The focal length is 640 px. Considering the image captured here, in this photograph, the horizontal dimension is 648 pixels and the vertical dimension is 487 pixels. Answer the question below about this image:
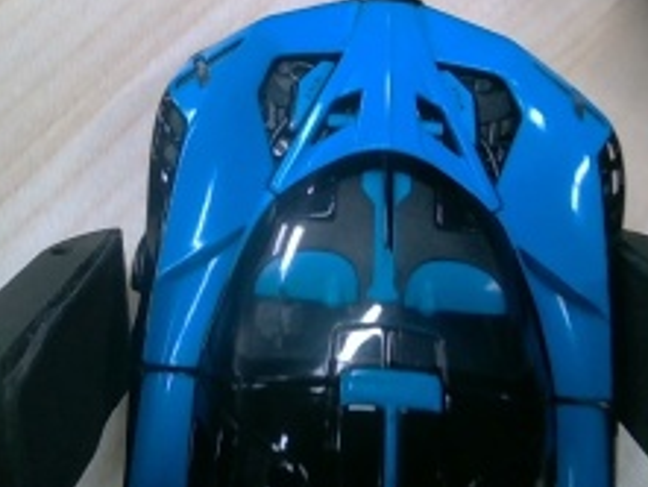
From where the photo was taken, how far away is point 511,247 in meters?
0.08

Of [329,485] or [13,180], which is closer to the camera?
[329,485]

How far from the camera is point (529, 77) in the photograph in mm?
87

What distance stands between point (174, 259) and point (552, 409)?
0.05 metres

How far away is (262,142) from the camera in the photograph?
3.19 inches

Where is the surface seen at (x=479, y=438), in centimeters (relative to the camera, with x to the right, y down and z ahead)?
(1.7, 2.2, 7.3)

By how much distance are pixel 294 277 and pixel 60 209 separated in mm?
54

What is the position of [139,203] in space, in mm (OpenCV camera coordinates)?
(-32, -7, 109)

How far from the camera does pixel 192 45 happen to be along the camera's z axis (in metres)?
0.12

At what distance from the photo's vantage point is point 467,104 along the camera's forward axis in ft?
0.28

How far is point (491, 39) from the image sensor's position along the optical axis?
92 mm

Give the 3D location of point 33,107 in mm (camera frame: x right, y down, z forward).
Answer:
(-53, -25, 111)

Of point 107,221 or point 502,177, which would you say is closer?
point 502,177

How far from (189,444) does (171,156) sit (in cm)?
3.5

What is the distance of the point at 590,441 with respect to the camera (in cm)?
7.5

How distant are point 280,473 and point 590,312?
1.62 inches

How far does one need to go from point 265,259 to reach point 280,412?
18 mm

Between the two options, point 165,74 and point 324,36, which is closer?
point 324,36

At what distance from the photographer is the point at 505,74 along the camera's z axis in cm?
8.8

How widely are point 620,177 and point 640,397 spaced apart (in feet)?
0.09

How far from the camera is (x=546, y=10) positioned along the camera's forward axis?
124 mm
